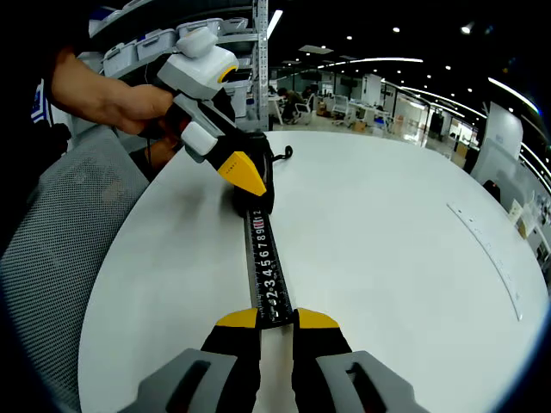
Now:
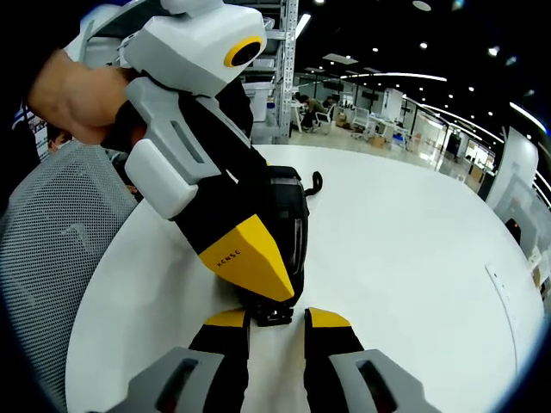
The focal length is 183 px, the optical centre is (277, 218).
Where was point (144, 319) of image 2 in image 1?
[166, 241]
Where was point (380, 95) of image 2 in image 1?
[359, 81]
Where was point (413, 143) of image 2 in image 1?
[395, 125]
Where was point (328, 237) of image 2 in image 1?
[295, 181]
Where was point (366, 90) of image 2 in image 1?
[344, 78]
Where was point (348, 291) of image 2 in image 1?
[309, 206]
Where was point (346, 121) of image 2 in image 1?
[326, 110]
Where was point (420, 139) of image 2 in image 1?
[403, 121]
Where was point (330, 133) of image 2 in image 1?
[311, 123]
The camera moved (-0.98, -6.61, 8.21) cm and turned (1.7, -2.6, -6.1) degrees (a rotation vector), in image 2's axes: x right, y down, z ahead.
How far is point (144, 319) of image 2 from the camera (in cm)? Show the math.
In image 1: (166, 241)
Lens distortion: too large to triangulate
Depth by eye ≈ 10.5 cm
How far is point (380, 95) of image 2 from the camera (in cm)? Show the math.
In image 1: (359, 81)
Lens distortion: too large to triangulate
Depth by eye ≈ 388.6 cm
